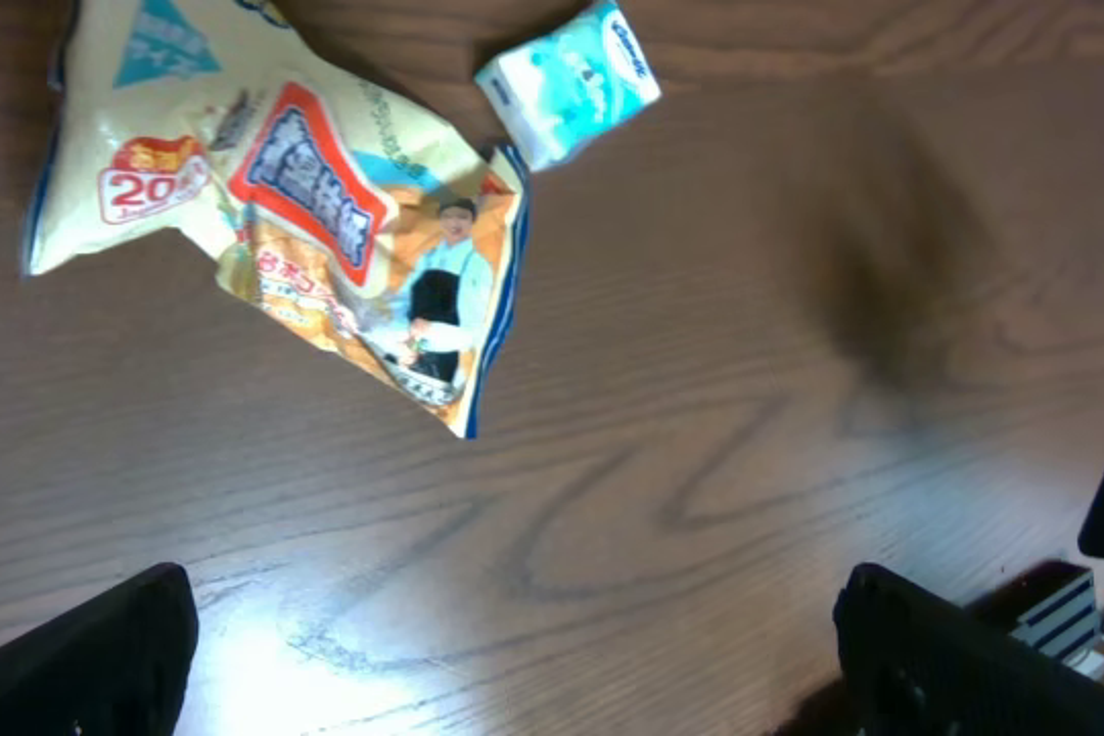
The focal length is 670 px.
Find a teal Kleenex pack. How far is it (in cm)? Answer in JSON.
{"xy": [567, 84], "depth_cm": 28.7}
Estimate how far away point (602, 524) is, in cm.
34.3
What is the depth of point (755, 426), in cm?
38.5
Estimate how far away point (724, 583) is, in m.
0.379
